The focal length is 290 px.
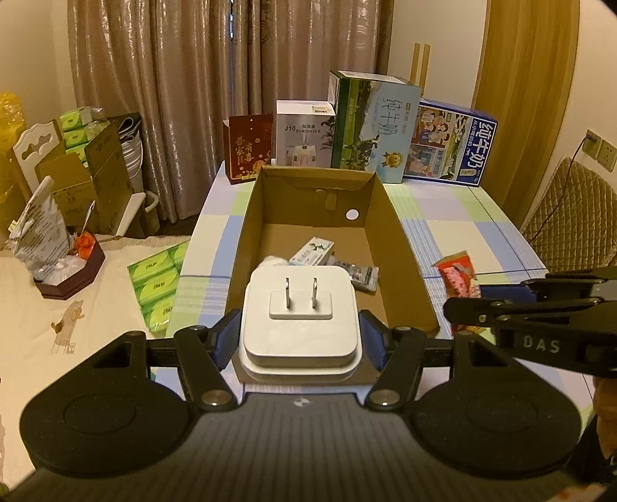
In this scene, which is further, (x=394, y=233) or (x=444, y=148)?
(x=444, y=148)

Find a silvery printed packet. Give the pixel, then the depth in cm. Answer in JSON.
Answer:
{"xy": [362, 273], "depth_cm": 44.9}

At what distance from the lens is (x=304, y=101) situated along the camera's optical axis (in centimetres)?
64.9

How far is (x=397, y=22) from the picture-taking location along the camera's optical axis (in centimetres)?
104.5

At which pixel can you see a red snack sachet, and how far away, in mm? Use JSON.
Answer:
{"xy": [456, 274], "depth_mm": 186}

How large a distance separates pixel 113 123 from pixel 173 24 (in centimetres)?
60.5

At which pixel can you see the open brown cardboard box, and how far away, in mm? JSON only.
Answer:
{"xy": [401, 247], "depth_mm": 371}

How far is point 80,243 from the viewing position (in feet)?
2.575

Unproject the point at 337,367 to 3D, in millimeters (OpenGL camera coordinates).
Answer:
(15, -52, -116)

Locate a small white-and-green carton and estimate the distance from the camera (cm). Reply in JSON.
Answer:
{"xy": [311, 251], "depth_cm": 44.4}

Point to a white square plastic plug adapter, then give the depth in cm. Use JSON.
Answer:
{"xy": [300, 326], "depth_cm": 12.1}

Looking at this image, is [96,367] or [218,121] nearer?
[96,367]

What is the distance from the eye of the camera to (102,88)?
1.201 metres

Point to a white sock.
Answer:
(273,260)

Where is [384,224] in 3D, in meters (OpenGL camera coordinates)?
(0.132, 0.033, -0.446)

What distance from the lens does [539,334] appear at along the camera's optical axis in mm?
98

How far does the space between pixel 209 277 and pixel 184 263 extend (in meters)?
0.060

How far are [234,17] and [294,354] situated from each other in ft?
4.983

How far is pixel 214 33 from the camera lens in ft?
3.649

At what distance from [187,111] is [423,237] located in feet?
4.627

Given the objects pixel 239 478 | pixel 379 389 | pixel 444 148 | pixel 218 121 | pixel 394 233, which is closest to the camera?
pixel 239 478

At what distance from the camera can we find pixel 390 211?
0.416 meters

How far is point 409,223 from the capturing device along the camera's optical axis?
0.600m
